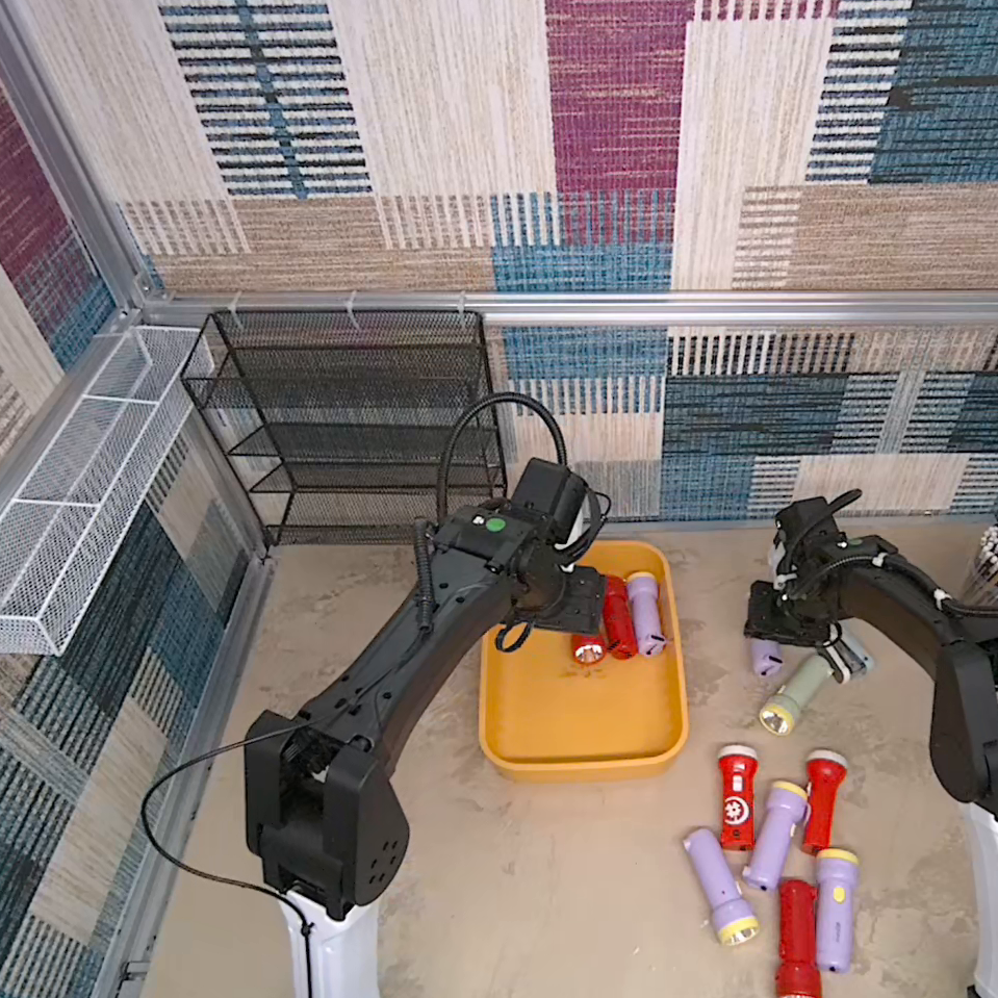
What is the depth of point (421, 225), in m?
0.891
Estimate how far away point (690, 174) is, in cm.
85.3
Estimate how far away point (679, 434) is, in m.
1.142
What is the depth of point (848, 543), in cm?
80.7
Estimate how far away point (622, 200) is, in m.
0.875
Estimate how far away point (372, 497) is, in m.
1.206
